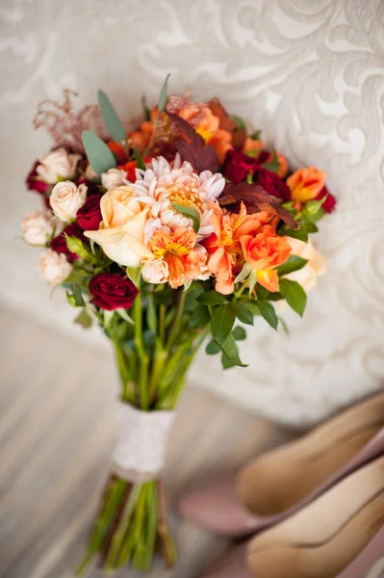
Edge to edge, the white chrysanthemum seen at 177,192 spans 0.063 meters.
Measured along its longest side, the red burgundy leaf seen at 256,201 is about 0.065 meters.
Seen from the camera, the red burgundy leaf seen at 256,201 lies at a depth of 0.614 meters.
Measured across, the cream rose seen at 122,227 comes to 0.059 meters.
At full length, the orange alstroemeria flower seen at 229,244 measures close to 0.069 meters.
